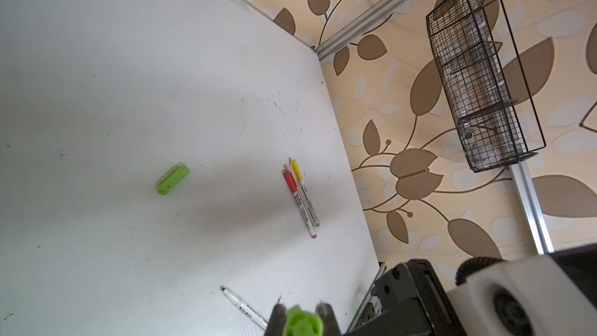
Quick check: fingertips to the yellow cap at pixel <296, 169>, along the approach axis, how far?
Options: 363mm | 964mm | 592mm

363mm

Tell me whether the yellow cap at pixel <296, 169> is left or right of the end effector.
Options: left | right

left

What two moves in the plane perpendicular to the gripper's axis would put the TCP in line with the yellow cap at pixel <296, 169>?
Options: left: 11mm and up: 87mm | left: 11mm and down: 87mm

left: 11mm and down: 87mm

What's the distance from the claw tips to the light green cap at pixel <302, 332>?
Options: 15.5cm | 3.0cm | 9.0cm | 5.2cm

3.0cm

